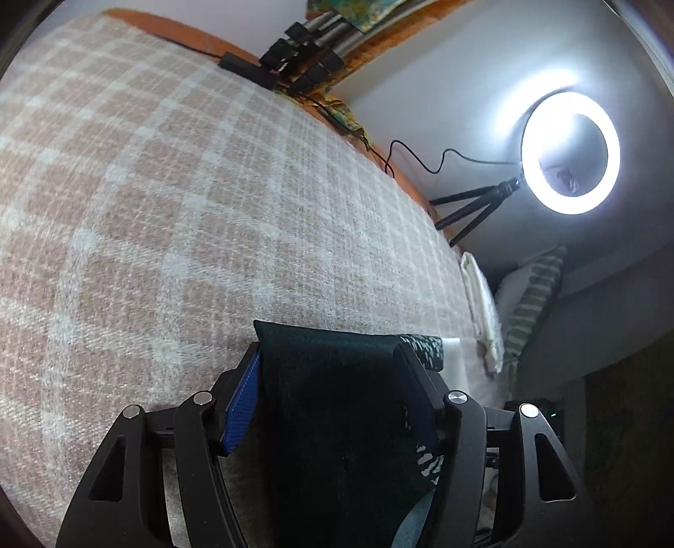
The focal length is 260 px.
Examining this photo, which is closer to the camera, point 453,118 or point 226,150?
point 226,150

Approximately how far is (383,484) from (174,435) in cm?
12.0

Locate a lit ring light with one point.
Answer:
(571,152)

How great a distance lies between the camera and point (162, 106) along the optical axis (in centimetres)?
11.3

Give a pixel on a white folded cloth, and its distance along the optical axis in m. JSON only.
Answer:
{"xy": [485, 312], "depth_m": 0.428}

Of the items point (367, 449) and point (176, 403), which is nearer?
point (176, 403)

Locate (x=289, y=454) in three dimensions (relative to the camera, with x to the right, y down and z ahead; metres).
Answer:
(-0.019, 0.077, 0.096)

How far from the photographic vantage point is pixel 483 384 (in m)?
0.397

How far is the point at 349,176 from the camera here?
10.01 inches

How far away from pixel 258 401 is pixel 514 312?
98.2 centimetres

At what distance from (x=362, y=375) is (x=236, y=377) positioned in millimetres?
72

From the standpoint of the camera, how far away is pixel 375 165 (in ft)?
1.081

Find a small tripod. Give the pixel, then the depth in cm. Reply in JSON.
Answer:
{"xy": [507, 188], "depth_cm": 39.0}

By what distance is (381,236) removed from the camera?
25.6 cm

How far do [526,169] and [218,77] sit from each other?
0.498 metres

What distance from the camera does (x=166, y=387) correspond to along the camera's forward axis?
0.080m

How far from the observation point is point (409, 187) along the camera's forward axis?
0.434 metres

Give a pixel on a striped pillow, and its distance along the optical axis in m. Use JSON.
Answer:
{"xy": [533, 295], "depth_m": 0.741}

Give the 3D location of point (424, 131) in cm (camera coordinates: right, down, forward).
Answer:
(15.3, -24.5, 35.3)

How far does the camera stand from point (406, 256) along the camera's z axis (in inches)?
11.33

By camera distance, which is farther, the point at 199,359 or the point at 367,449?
the point at 367,449
